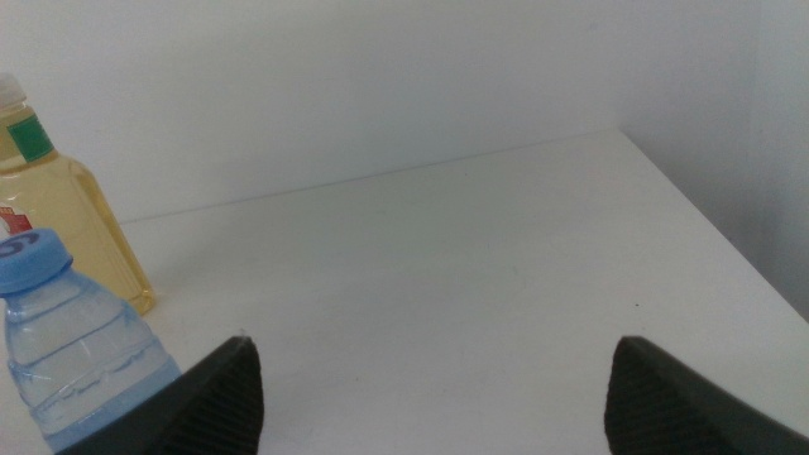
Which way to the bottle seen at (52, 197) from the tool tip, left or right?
Left, that's it.

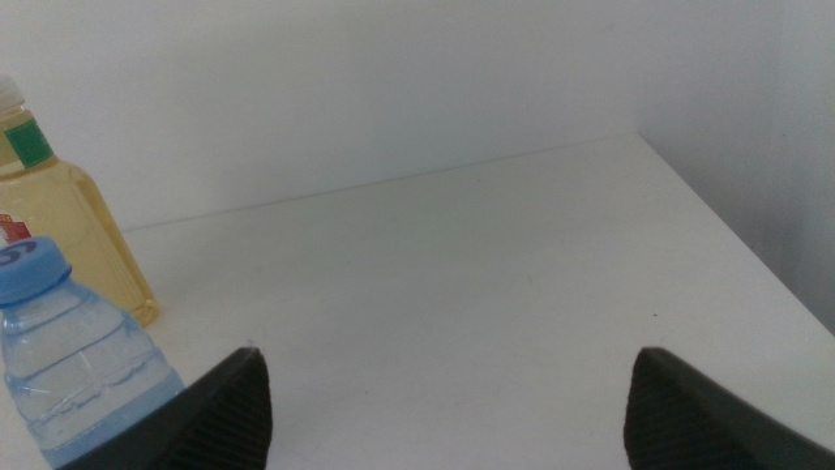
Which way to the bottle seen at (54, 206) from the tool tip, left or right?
Left, that's it.

